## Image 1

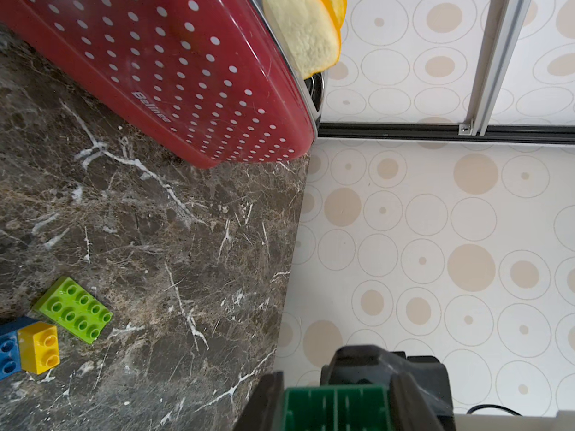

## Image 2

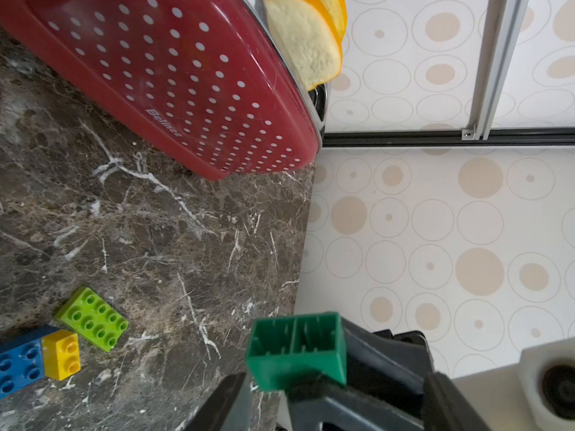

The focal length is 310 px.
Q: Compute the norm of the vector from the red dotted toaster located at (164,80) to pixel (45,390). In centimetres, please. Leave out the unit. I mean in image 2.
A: 27.6
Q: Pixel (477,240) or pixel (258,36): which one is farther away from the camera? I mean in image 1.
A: pixel (477,240)
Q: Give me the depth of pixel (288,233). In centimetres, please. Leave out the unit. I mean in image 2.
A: 72.7
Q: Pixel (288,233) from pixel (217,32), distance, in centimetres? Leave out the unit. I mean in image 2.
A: 53.1
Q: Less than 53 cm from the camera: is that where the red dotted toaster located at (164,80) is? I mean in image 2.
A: yes
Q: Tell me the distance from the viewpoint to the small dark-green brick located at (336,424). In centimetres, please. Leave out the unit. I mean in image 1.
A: 8.6
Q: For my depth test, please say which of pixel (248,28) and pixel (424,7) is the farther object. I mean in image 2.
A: pixel (424,7)
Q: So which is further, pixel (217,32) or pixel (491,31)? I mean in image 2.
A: pixel (491,31)
